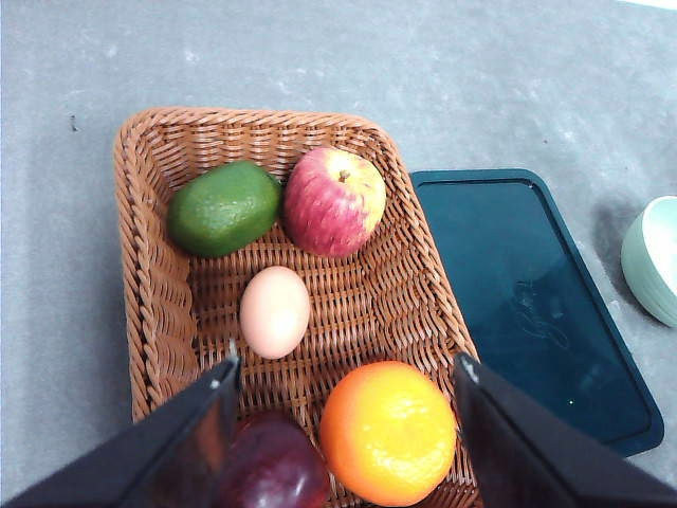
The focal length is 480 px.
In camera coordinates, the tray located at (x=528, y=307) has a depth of 42 centimetres.
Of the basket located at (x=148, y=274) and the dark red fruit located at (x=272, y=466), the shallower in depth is the dark red fruit.
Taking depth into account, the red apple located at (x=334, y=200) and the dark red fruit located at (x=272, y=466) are 16 centimetres apart.
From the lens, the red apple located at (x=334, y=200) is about 31 centimetres away.
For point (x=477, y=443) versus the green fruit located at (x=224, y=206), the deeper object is the green fruit located at (x=224, y=206).
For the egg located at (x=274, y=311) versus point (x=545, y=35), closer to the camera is the egg located at (x=274, y=311).
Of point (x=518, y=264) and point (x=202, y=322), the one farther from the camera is point (x=518, y=264).
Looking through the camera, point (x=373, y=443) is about 25 centimetres away.
